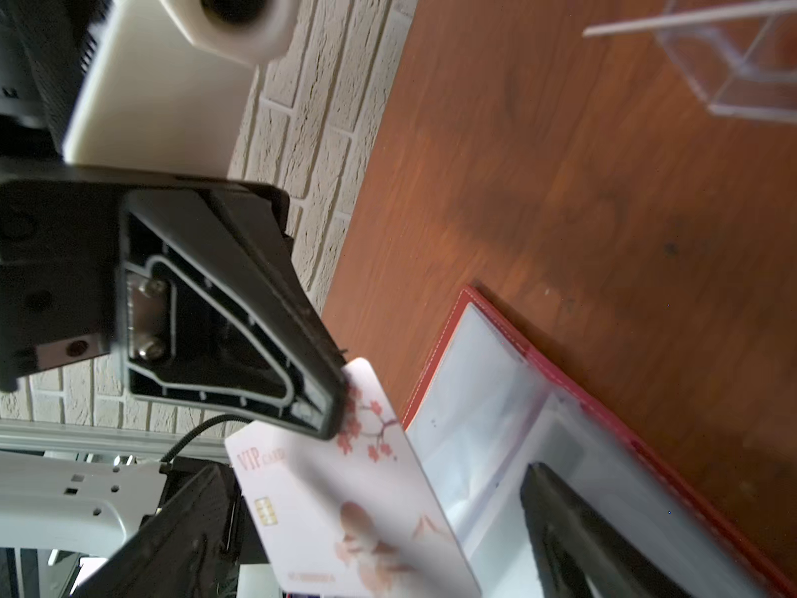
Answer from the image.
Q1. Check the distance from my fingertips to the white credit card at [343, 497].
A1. ~0.9 cm

